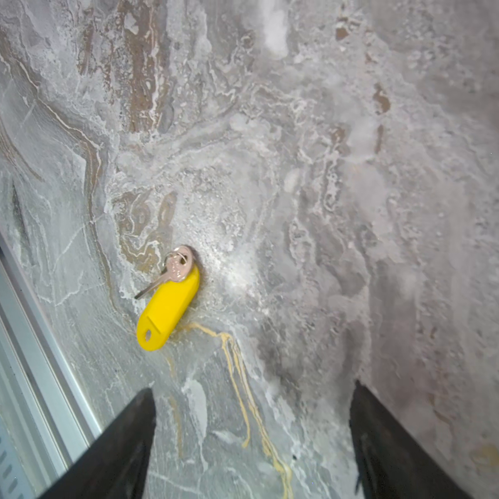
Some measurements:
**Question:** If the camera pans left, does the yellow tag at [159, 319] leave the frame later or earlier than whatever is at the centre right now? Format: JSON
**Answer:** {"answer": "later"}

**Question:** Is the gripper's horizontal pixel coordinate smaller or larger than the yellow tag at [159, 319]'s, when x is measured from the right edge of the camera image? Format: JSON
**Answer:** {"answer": "smaller"}

